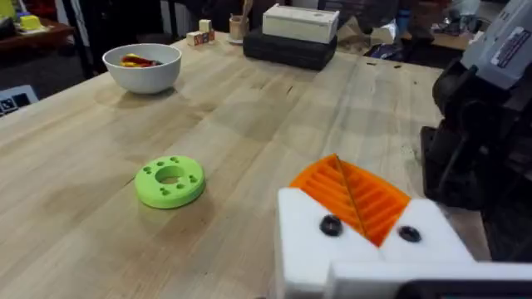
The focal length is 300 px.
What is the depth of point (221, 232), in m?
0.353
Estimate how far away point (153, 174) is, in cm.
39.9
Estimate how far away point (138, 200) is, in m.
0.386
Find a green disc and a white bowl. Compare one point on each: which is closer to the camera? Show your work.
Green disc: pixel (170, 178), depth ≈ 41.8 cm
White bowl: pixel (145, 80), depth ≈ 57.6 cm
Depths: 41.8 < 57.6
Closer to the camera: green disc
